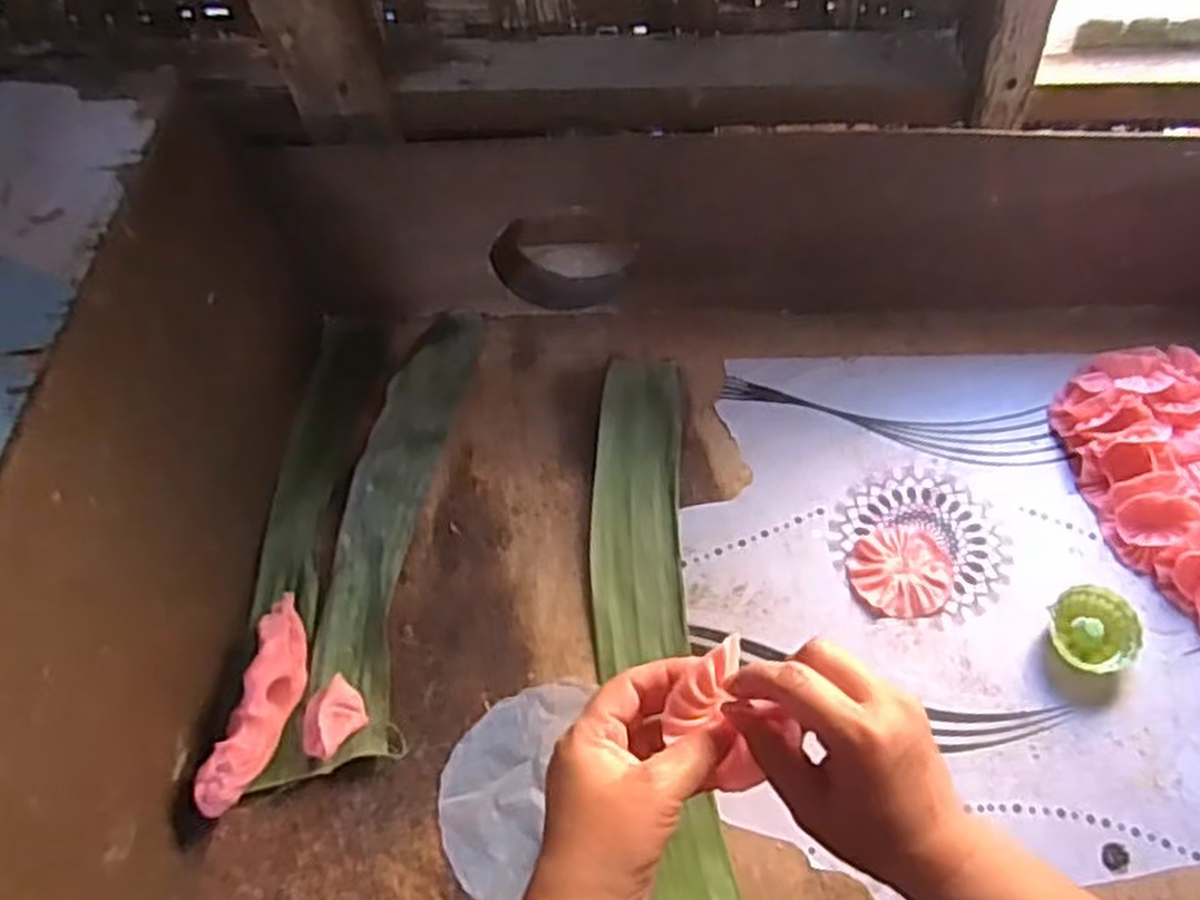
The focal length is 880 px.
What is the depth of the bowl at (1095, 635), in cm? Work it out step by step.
Edges: (1047, 630), (1144, 630)
Physical size ~ 6.8 cm
Size in pixels = 1144 - 1047 = 97 px
Depth = focal length * physical size / size in pixels = 880 * 6.8 / 97 = 61.7 cm
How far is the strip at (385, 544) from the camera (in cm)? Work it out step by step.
Edges: (435, 324), (341, 763)
Physical size ~ 34.1 cm
Size in pixels = sqrt((435 - 341)**2 + (763 - 324)**2) = 449 px
Depth = focal length * physical size / size in pixels = 880 * 34.1 / 449 = 66.8 cm
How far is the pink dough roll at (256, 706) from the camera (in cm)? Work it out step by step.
Edges: (294, 595), (203, 817)
Physical size ~ 15.6 cm
Size in pixels = sqrt((294 - 203)**2 + (817 - 595)**2) = 240 px
Depth = focal length * physical size / size in pixels = 880 * 15.6 / 240 = 57.2 cm
